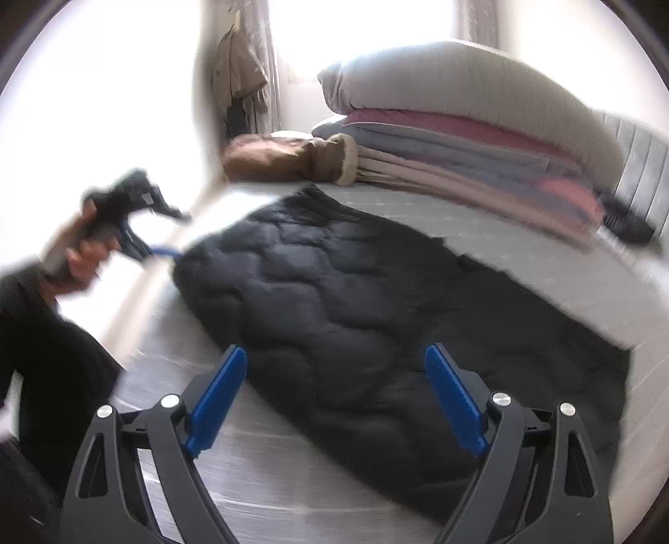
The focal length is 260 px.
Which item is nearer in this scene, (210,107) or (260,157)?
(260,157)

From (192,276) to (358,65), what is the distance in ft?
2.276

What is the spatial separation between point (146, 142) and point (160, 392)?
61.69 inches

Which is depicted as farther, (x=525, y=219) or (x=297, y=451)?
(x=525, y=219)

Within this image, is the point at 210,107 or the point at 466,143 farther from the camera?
the point at 210,107

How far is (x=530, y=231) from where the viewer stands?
574mm

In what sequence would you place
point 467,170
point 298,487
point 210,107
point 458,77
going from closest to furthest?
point 298,487
point 458,77
point 467,170
point 210,107

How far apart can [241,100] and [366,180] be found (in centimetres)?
180.6

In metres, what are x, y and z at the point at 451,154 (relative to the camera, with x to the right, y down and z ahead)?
(0.331, -0.364, 0.624)

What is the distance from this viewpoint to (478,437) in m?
0.065

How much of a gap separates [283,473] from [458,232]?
22.89 inches

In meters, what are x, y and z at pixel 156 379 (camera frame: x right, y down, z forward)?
(-0.254, 0.139, 0.282)

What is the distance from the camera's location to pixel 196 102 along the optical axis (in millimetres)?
1465

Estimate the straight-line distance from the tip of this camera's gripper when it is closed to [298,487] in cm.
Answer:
19.8

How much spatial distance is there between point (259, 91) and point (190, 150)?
0.783 meters

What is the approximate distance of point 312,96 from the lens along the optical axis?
2084 millimetres

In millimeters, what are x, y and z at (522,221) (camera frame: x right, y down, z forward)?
(546, -174, 599)

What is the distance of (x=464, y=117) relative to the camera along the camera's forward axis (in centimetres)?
53.7

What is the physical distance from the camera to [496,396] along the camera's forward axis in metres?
0.073

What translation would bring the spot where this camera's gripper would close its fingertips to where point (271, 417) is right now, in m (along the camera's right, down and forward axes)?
(-0.077, 0.123, 0.138)

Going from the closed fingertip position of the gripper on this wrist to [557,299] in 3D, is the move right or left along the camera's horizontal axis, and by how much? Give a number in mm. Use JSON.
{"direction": "right", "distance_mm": 446}

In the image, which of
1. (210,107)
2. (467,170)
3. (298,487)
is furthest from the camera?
(210,107)

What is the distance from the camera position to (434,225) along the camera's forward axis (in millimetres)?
583

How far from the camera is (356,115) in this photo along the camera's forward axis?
675mm

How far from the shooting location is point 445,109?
533 mm

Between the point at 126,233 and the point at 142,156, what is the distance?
127.6cm

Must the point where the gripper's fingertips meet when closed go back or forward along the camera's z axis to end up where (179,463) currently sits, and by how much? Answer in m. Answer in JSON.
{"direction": "back", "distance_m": 0.082}
